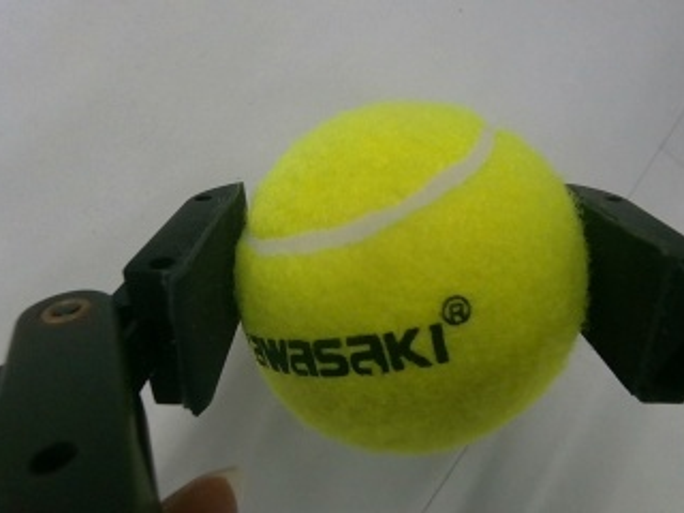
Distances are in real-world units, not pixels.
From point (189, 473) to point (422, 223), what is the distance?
0.319ft

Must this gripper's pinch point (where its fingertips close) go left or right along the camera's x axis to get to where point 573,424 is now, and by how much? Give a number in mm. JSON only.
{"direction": "right", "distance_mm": 58}

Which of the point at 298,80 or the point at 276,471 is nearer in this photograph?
the point at 276,471

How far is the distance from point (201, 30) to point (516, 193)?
12.0 centimetres

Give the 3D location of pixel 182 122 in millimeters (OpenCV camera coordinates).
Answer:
(-47, -40, 141)

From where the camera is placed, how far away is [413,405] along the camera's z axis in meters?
0.065

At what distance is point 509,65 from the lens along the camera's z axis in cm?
15.5

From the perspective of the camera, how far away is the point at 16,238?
0.131 m

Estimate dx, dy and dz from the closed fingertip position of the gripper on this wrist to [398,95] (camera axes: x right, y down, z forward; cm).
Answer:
(0.7, -4.8, 4.2)

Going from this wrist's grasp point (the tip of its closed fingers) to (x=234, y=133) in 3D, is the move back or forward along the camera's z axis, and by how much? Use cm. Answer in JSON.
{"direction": "forward", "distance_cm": 3.4}

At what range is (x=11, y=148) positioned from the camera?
0.135 m

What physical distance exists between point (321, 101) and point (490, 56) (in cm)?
6.1

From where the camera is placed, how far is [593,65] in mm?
158

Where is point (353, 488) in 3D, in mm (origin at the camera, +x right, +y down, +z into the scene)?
(3, 63, 125)

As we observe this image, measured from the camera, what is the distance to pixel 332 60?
0.489ft

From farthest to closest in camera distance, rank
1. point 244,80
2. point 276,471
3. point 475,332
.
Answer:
point 244,80
point 276,471
point 475,332

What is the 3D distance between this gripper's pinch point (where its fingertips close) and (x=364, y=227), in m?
0.039

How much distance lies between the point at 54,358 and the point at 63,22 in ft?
0.408

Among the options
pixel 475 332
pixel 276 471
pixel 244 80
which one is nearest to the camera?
pixel 475 332

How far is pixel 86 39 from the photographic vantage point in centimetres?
14.3

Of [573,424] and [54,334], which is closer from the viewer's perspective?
[54,334]

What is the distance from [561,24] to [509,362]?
0.148m

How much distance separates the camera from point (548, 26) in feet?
0.524

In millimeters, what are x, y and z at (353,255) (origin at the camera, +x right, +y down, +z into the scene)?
(2, 0, 68)

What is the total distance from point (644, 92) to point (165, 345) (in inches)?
6.89

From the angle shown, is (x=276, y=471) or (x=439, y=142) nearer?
(x=439, y=142)

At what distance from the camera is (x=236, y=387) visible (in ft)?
0.421
